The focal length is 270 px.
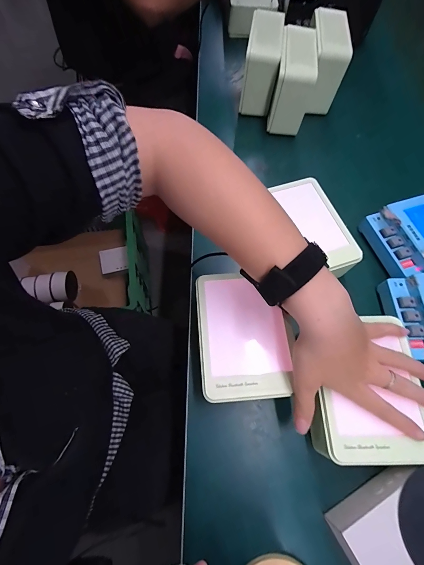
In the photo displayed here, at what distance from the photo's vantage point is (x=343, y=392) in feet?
0.848

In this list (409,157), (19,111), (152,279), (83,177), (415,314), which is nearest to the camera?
(19,111)

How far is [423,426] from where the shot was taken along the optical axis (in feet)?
0.844

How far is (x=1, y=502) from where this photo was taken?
0.157 m

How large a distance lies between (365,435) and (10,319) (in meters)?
0.402

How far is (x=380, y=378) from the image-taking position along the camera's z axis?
0.864ft

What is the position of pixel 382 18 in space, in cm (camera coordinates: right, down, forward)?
(42.3, -65.5, 67.6)

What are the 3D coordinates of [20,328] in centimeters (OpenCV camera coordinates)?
(-23.6, 5.7, 33.2)

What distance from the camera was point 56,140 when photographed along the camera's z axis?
0.578 ft

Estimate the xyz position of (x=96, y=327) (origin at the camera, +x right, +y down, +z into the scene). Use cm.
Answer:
(-19.2, 7.5, 44.9)

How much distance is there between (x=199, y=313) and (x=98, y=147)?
188 mm

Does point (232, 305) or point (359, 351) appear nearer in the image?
point (359, 351)

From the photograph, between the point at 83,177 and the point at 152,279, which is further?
the point at 152,279

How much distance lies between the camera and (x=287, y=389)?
0.276m

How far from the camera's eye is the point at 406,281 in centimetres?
34.6

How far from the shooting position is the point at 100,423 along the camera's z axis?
1.267 feet

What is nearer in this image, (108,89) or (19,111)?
(19,111)

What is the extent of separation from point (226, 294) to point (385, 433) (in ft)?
0.673

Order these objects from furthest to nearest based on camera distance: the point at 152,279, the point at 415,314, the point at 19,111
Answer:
the point at 152,279 > the point at 415,314 > the point at 19,111

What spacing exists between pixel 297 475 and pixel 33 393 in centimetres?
33.8

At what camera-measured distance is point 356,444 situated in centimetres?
25.5

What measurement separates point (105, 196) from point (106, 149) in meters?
0.032

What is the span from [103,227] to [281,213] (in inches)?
39.33
